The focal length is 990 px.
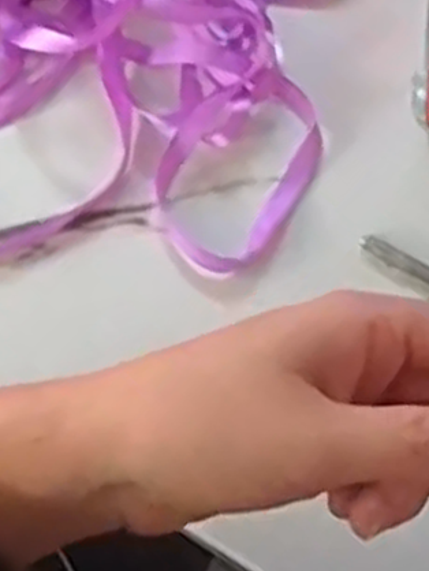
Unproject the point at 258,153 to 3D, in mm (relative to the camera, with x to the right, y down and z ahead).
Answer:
(19, -56, 418)

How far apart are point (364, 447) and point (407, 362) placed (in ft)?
0.12

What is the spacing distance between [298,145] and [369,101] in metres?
0.04

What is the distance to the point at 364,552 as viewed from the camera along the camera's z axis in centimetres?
35.6

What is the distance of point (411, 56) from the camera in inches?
17.07

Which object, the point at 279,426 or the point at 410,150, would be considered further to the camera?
the point at 410,150

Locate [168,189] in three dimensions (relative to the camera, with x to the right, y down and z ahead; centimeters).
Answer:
(-1.9, -4.0, 41.0)

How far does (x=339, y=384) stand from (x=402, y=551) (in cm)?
11.1

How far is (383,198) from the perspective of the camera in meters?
0.41

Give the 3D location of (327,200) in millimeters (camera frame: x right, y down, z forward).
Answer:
(47, -36, 409)

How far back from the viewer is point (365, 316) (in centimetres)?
27.3

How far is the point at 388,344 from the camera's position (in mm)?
274

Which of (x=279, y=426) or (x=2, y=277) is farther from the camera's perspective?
(x=2, y=277)

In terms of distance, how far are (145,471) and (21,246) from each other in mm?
167

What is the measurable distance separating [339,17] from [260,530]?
0.23m

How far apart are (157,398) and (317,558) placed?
0.12m

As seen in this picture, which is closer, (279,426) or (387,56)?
(279,426)

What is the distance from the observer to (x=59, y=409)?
0.27 m

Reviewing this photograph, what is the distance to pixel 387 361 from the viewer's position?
277 mm

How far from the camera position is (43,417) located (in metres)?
0.27

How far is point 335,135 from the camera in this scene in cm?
42.6
